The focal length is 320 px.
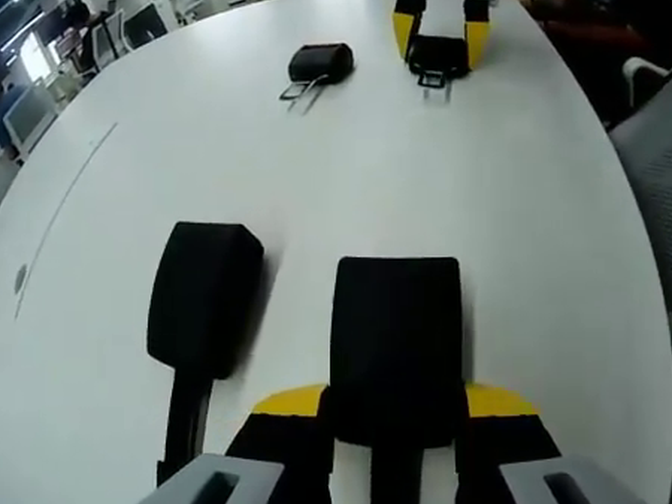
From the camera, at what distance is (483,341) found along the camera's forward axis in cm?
12.7

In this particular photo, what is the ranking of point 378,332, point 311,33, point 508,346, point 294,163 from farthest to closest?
point 311,33
point 294,163
point 508,346
point 378,332

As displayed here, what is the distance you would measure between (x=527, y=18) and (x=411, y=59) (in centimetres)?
26.3

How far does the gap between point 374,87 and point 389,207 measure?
0.126 metres

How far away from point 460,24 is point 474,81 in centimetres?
15.3

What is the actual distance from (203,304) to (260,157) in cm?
11.9

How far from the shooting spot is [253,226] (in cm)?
18.3

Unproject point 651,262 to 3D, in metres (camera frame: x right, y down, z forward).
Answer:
(0.183, 0.010, 0.117)

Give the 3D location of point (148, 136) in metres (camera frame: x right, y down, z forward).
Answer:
(-0.200, -0.112, 0.272)

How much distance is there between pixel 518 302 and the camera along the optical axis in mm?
131

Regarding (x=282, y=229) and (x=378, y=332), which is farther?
(x=282, y=229)

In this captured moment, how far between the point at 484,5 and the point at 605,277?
0.770 ft

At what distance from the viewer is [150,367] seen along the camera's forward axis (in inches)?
5.97

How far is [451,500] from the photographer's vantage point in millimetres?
96

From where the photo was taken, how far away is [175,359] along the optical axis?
5.05 inches

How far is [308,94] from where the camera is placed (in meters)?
0.244

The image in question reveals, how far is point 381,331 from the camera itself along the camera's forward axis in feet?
0.336

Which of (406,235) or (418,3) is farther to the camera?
(418,3)

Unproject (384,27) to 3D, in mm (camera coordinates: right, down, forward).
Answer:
(46, -263, 303)

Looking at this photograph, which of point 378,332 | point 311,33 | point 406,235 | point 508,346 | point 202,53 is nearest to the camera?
point 378,332

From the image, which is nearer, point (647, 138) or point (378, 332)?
point (378, 332)

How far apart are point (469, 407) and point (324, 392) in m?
0.047

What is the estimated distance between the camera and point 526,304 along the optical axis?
0.424 ft
